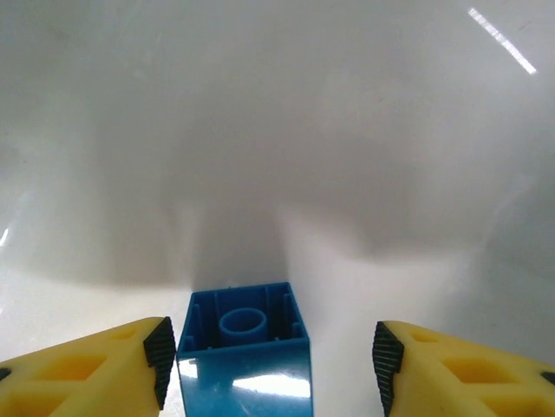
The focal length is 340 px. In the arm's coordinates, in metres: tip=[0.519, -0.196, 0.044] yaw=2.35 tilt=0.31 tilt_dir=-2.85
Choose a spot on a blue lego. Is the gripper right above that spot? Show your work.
Blue lego: at (247, 348)
Spot straight below the gripper: (274, 336)
Offset right in the picture ~ -0.008 m
Offset up in the picture ~ 0.005 m, after correcting for the viewing angle (in raw pixels, the point is below the landing spot)
Picture right, in the arm's axes = (cos(yaw), sin(yaw)) = (cos(2.35), sin(2.35)) = (-0.703, 0.711)
Picture up, in the arm's axes = (-sin(yaw), cos(yaw)) = (-0.711, -0.703)
Move = offset right * picture right + offset up * picture up = -0.008 * (-0.703, 0.711) + 0.005 * (-0.711, -0.703) = (0.002, -0.009) m
New position = tip + move = (0.519, -0.196) + (0.002, -0.009) = (0.521, -0.205) m
Length of the move = sqrt(0.002**2 + (-0.009)**2) = 0.009 m
Lined up (within 0.02 m)? 0.009 < 0.02, so yes
